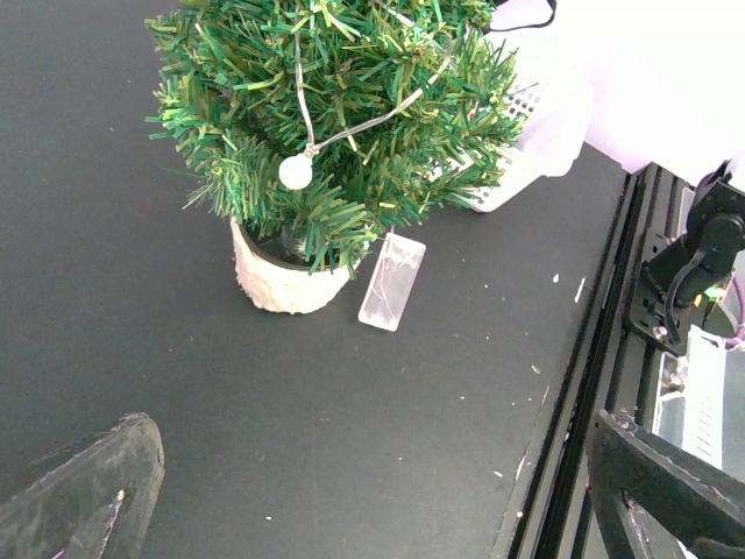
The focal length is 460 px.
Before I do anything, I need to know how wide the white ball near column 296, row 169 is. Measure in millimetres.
15 mm

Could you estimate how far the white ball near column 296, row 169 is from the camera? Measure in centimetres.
21.0 cm

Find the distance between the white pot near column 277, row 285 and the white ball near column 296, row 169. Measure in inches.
5.3 in

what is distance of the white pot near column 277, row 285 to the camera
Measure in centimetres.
32.8 cm

